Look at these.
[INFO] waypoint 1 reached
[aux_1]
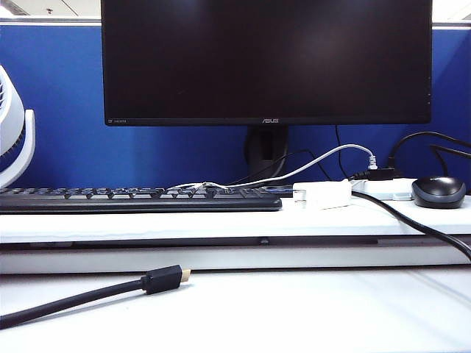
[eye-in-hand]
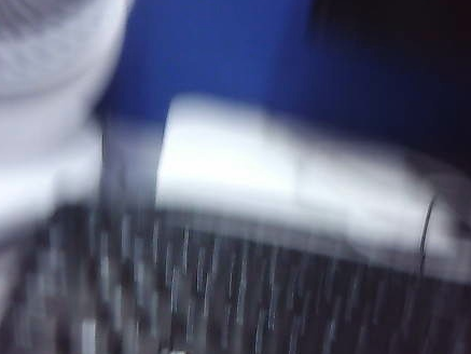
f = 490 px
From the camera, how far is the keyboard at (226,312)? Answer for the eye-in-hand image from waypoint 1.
Roughly 27.6 centimeters.

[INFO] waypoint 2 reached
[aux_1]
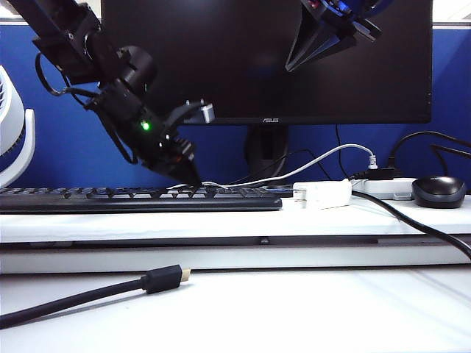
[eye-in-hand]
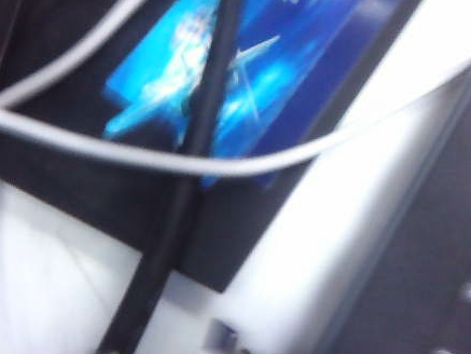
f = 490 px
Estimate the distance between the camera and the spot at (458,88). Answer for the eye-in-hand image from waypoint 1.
Roughly 55.2 centimeters.

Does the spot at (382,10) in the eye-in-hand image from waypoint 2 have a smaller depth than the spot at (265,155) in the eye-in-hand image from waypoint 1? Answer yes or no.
Yes.

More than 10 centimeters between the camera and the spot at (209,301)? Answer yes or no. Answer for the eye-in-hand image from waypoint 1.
Yes.

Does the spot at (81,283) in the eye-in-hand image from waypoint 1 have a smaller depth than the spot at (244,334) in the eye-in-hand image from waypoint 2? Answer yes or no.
No.

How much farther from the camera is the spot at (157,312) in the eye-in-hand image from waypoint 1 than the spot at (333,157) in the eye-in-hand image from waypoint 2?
12.7 centimeters.

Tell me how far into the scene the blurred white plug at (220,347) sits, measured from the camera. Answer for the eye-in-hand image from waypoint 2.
Roughly 11.9 centimeters.

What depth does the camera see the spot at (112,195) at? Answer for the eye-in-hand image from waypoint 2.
Roughly 13.3 centimeters.

